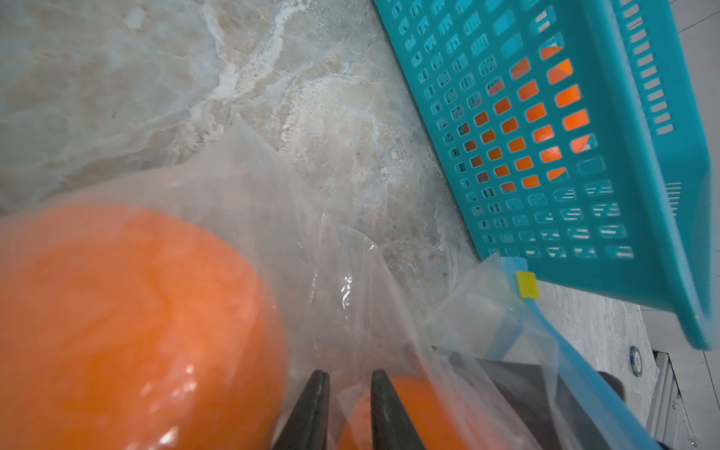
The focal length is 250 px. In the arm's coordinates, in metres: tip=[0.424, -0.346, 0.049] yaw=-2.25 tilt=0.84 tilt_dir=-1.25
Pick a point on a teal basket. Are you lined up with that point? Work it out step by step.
Teal basket: at (551, 89)
Spot straight below the gripper: (314, 354)
Gap right in the image ≈ 0.079 m
Gap up in the image ≈ 0.114 m
Image right, in the arm's axes = (cos(yaw), sin(yaw)) = (cos(-2.25), sin(-2.25)) = (-0.628, -0.778)
Image up, in the arm's axes = (-sin(yaw), cos(yaw)) = (0.778, -0.628)
Move = gap right × image right + gap up × image up = 0.079 × (-0.628, -0.778) + 0.114 × (0.778, -0.628) = (0.039, -0.133) m
New position = tip + move = (0.424, -0.346) + (0.039, -0.133) = (0.463, -0.479) m
Distance to move = √(0.039² + (-0.133)²) = 0.139 m
Lined up (within 0.02 m)? 0.139 ≥ 0.02, so no
